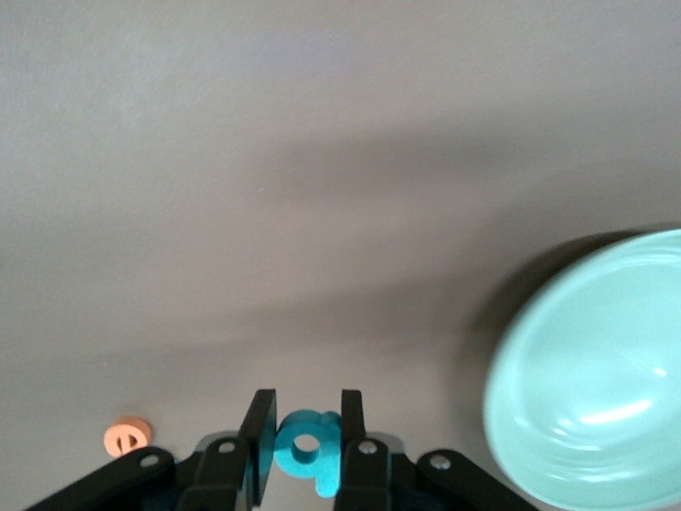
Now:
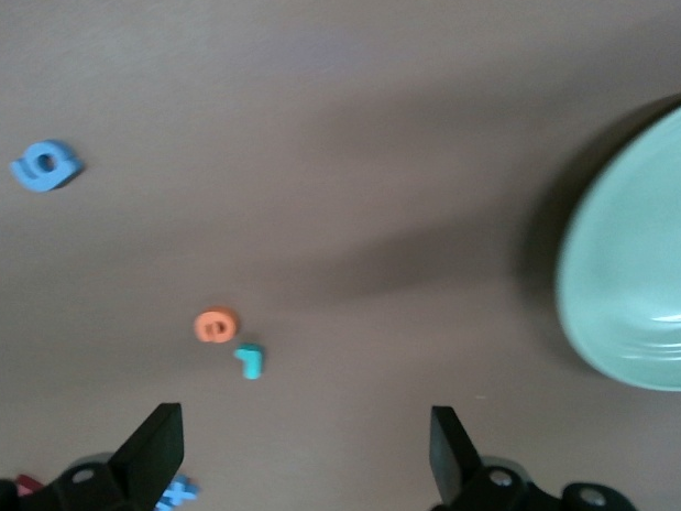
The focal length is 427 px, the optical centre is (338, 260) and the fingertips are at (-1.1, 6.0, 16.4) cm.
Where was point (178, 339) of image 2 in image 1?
[86, 451]
